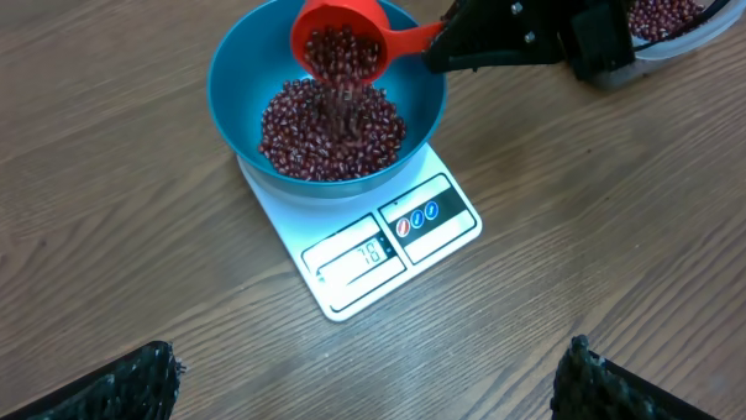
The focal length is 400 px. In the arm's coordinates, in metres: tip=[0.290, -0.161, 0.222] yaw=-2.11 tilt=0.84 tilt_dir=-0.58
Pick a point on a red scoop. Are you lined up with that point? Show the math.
Red scoop: pixel (339, 43)
Going straight down, the gripper lands at: (358, 379)
Error right in the image ~ -0.018 m
Error up in the image ~ 0.197 m
Image right, in the arm's axes = (cos(yaw), sin(yaw)) = (cos(-2.11), sin(-2.11)) = (-0.513, -0.858)
Image up, in the arm's axes = (-sin(yaw), cos(yaw)) = (0.858, -0.513)
Move = error right * image right + error up * image up = -0.018 * (-0.513, -0.858) + 0.197 * (0.858, -0.513) = (0.178, -0.086) m
Target = tip + move = (0.290, -0.161) + (0.178, -0.086) = (0.468, -0.247) m
Length of the move = sqrt(0.178**2 + (-0.086)**2) = 0.198 m
Lined up (within 0.02 m)? 0.198 >= 0.02, so no
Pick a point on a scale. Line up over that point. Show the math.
Scale: pixel (397, 235)
Going straight down, the gripper lands at: (358, 379)
Error right in the image ~ 0.029 m
Error up in the image ~ 0.111 m
Image right, in the arm's axes = (cos(yaw), sin(yaw)) = (cos(-2.11), sin(-2.11)) = (-0.513, -0.858)
Image up, in the arm's axes = (-sin(yaw), cos(yaw)) = (0.858, -0.513)
Move = error right * image right + error up * image up = 0.029 * (-0.513, -0.858) + 0.111 * (0.858, -0.513) = (0.080, -0.082) m
Target = tip + move = (0.290, -0.161) + (0.080, -0.082) = (0.370, -0.243) m
Length of the move = sqrt(0.080**2 + (-0.082)**2) = 0.115 m
Lined up before moving (within 0.02 m)? 0.115 >= 0.02, so no
